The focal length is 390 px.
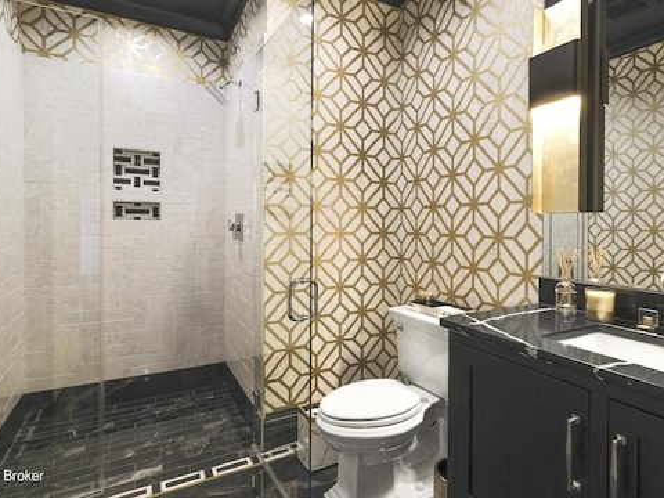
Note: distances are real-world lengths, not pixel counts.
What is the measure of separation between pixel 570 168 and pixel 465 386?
0.95 m

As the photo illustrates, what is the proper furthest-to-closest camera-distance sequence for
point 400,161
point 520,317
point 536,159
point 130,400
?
point 400,161 > point 130,400 > point 536,159 > point 520,317

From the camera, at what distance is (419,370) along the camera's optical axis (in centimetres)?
190

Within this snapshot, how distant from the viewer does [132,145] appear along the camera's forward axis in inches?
81.7

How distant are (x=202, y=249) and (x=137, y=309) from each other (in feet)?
1.51

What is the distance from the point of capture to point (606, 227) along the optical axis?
1418 millimetres

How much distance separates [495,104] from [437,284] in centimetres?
100

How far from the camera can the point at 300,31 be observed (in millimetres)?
1677

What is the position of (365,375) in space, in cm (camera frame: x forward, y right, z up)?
(246, 22, -80)

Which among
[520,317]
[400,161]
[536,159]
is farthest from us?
[400,161]

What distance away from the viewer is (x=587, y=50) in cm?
141

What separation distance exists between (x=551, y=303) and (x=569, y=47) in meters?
1.00

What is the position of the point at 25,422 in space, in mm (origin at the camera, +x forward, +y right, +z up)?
(1745, -1294, -737)

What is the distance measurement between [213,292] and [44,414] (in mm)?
880

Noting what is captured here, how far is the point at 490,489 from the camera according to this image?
1.16 m

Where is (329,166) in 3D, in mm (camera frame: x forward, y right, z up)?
(2312, -6, 486)

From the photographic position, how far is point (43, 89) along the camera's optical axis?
180 cm

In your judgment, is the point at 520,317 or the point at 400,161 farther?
the point at 400,161

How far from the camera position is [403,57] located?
248 centimetres

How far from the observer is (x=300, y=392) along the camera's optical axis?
1.78m

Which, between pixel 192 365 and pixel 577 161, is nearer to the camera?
pixel 577 161

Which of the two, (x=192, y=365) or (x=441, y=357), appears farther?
(x=192, y=365)

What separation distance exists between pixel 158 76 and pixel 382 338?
200 cm
